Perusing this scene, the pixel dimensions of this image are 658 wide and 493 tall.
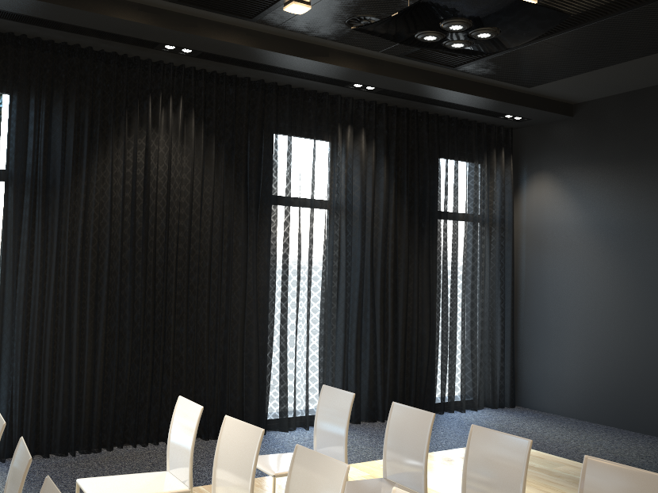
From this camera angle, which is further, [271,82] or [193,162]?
[271,82]

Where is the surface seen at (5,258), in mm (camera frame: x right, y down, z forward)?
(-2630, 100, 5707)

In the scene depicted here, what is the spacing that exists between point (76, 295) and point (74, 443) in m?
1.21

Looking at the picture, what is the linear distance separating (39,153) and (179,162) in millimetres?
1187

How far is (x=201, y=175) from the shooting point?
6521 millimetres

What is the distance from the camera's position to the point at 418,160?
7.94 metres

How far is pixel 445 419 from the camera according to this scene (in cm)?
788

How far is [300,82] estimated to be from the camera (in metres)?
7.11

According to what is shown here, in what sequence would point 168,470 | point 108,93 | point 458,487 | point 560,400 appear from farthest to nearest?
point 560,400
point 108,93
point 458,487
point 168,470

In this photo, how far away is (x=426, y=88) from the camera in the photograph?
7209 millimetres

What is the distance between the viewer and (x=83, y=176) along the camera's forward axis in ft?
19.4

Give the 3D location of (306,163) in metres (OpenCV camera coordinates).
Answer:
(-0.23, -0.85, 7.23)

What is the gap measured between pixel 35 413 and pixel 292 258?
2.73m

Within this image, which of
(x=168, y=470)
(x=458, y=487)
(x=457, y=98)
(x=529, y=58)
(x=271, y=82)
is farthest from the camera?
(x=457, y=98)

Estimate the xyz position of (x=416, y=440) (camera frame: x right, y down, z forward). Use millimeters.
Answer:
(456, 1010, 3685)

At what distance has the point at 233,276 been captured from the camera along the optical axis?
267 inches

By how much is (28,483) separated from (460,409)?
4.83m

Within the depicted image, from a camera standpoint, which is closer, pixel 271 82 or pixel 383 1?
pixel 383 1

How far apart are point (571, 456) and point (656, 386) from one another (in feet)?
5.25

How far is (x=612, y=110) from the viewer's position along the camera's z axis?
7874 mm

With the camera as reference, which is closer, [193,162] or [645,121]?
[193,162]

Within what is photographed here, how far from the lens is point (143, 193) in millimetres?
6219

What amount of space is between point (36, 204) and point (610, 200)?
19.5 feet
